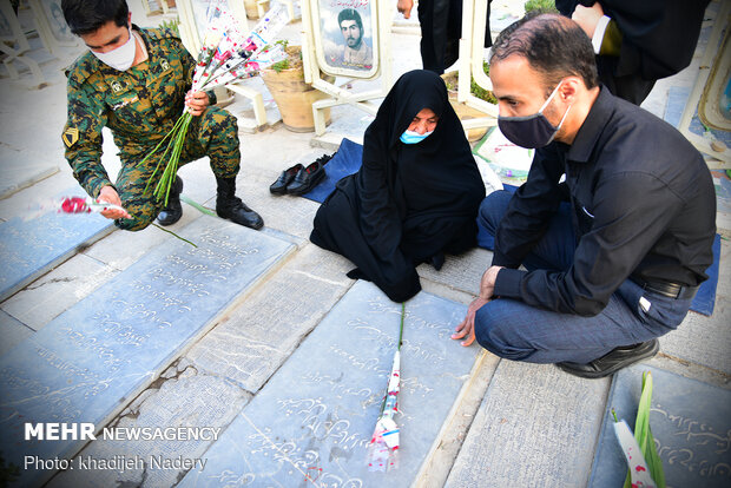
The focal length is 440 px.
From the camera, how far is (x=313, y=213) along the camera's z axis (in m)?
3.05

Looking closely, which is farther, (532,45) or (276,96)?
(276,96)

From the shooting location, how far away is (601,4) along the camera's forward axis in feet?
6.45

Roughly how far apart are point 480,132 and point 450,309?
2.07 m

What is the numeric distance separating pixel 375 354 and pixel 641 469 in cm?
107

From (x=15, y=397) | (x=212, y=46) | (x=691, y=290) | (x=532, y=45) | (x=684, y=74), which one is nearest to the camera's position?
(x=532, y=45)

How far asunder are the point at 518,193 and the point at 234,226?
1.80m

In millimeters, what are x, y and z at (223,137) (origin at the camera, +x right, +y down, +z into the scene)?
(-879, -660, 2703)

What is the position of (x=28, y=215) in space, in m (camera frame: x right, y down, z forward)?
(-2.41, -0.21, 3.13)

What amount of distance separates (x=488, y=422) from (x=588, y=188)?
996mm

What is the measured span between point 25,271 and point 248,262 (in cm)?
138

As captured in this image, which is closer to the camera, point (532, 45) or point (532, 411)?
point (532, 45)

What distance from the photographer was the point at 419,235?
2.52m

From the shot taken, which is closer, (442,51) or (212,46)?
(212,46)

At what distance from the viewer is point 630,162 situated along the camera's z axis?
1.30m

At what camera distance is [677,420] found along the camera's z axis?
169 centimetres

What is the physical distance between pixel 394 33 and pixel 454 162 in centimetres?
472

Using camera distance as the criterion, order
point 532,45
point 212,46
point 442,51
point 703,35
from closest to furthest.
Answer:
point 532,45, point 212,46, point 442,51, point 703,35

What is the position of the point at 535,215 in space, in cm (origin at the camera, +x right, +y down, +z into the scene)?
(76, -13, 196)

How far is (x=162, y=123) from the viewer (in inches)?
104

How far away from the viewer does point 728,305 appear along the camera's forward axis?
7.11 ft

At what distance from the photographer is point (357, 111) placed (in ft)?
14.6

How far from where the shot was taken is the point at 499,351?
5.76ft
